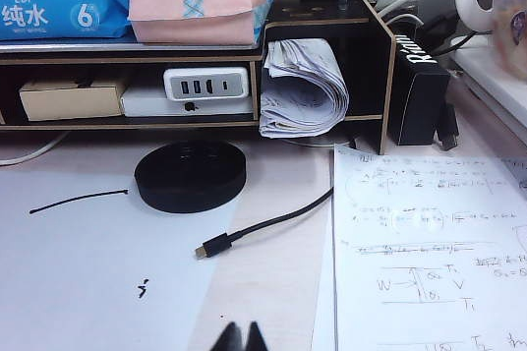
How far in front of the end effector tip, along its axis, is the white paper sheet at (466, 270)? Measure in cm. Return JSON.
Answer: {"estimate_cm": 16.6}
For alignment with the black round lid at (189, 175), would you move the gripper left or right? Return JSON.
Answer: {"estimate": "left"}
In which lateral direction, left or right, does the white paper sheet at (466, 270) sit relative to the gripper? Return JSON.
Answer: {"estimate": "right"}
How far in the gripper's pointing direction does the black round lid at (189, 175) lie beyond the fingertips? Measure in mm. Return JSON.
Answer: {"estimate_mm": 271}
